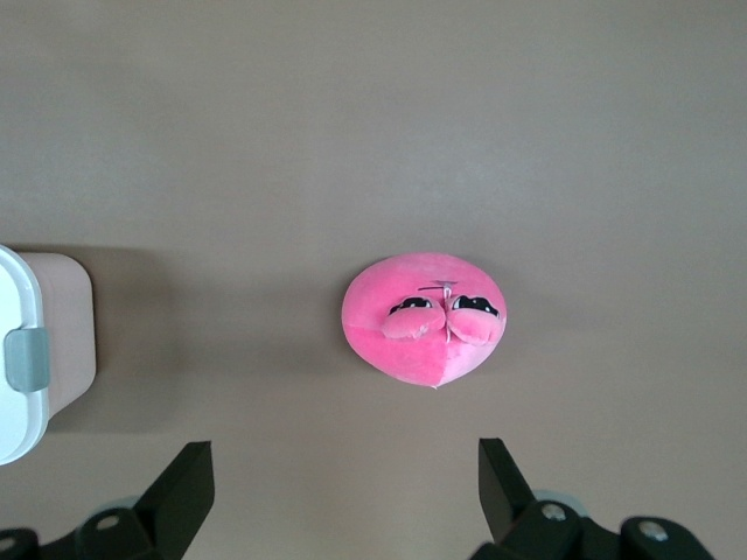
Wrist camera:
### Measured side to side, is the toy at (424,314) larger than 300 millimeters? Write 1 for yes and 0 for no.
0

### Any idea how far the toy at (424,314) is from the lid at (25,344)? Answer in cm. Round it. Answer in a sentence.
In the real scene, the toy at (424,314) and the lid at (25,344) are separated by 40 centimeters, point to point.

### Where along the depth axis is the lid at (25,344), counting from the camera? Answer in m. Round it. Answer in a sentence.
The camera is separated from the lid at (25,344) by 0.45 meters.

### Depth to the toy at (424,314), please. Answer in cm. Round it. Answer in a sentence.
The range from the camera to the toy at (424,314) is 41 centimeters.

